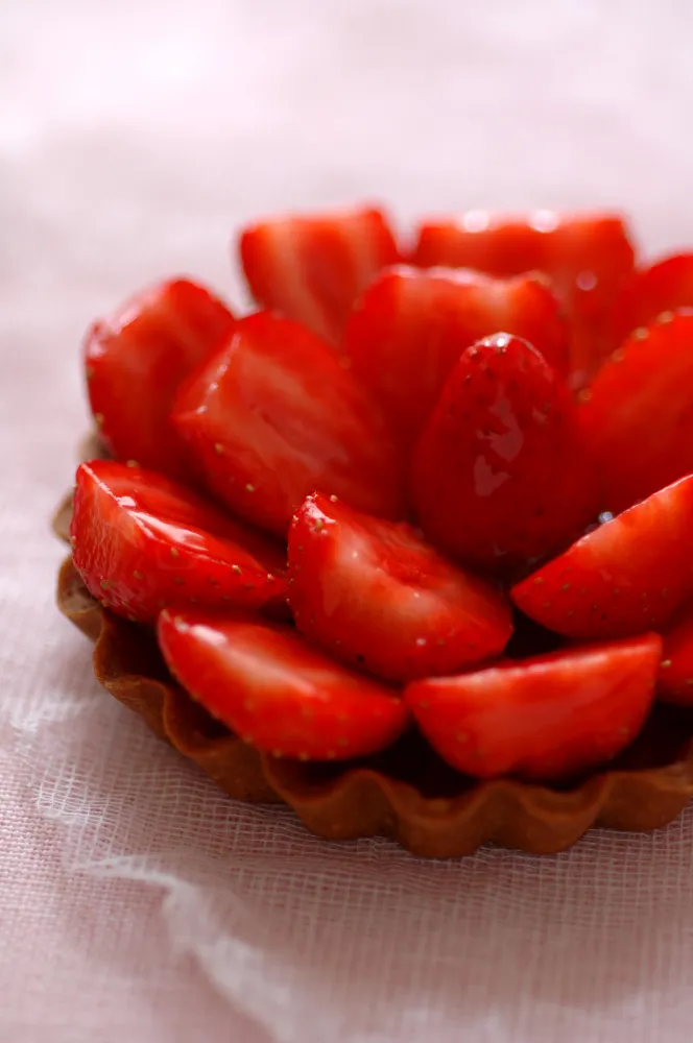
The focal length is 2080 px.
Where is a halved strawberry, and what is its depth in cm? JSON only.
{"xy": [541, 709], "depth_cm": 24.4}
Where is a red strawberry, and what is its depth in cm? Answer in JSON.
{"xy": [278, 686], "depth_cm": 24.3}
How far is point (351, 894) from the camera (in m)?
0.260
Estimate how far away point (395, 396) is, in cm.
29.4
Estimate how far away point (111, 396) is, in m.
0.288
